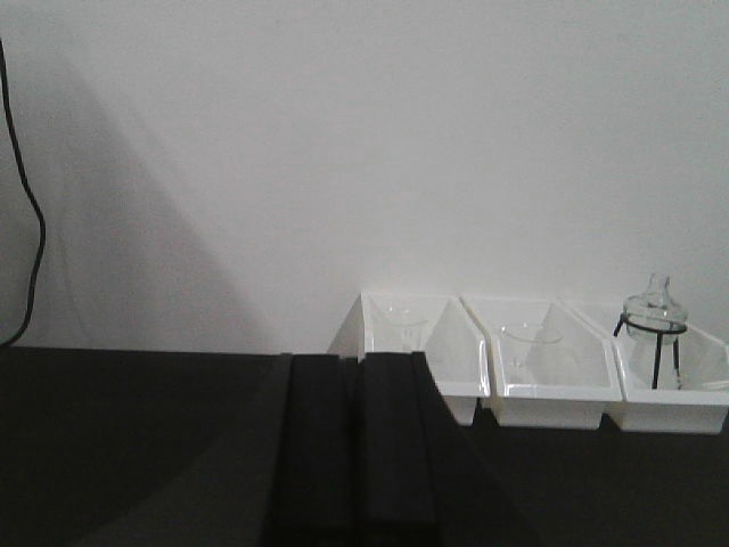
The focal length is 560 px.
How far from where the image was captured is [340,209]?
2.849 ft

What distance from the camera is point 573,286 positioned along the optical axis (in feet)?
2.976

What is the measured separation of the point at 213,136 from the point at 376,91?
251 mm

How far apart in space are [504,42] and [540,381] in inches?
19.04

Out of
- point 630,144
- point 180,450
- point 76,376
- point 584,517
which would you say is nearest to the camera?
point 584,517

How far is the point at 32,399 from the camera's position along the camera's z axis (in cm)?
73.6

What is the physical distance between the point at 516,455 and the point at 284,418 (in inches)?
25.35

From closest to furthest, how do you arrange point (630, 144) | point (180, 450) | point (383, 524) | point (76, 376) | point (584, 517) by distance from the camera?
point (383, 524) → point (584, 517) → point (180, 450) → point (76, 376) → point (630, 144)

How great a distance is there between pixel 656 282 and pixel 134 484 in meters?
0.685

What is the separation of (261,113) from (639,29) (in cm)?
56.8

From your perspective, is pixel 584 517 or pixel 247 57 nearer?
pixel 584 517

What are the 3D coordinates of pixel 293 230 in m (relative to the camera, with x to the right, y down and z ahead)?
(-0.091, -0.027, 0.872)

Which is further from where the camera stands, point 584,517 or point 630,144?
point 630,144

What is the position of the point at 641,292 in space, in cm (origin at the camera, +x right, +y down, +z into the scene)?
(46.6, 7.1, 91.2)

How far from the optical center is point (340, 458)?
0.285 ft

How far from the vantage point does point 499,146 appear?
33.76 inches

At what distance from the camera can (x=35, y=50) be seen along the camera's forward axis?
80.8cm

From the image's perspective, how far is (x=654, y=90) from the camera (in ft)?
2.787

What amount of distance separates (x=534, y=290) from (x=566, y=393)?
241mm

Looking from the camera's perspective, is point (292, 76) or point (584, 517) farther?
point (292, 76)

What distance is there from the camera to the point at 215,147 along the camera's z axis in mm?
844

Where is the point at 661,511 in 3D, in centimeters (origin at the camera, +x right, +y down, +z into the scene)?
(31.7, 27.0, 58.1)

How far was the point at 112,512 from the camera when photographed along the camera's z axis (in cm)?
53.2
